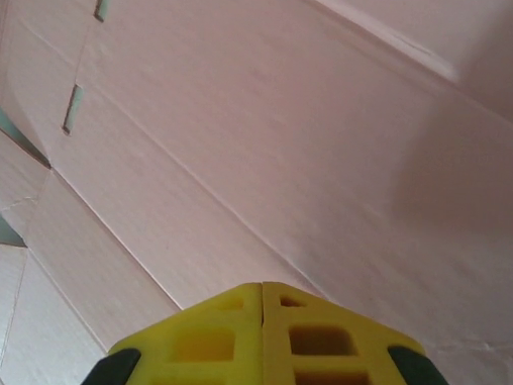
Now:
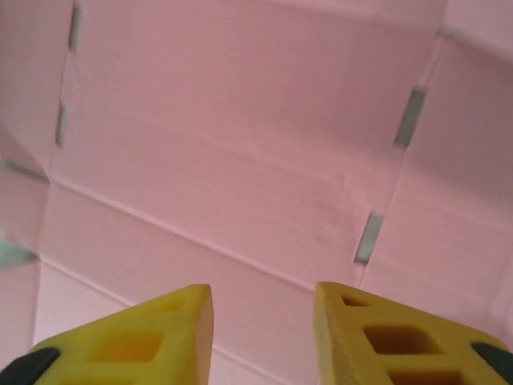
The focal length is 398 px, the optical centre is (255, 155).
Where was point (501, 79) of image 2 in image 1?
out of view
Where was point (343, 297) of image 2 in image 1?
on the gripper
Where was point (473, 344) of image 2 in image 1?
on the gripper
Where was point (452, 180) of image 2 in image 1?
out of view
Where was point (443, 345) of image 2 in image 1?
on the gripper
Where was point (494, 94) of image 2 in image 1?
out of view
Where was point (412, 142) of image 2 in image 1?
out of view
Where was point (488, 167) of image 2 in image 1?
out of view
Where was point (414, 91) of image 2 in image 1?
out of view
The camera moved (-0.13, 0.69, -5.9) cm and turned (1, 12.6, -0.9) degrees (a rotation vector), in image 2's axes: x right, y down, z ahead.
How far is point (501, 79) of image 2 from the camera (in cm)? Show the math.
In image 1: out of view, so can't triangulate
Estimated depth ≈ 12.4 cm
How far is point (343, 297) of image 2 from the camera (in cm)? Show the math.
In image 1: it moves with the camera, so can't triangulate
Estimated depth ≈ 8.1 cm
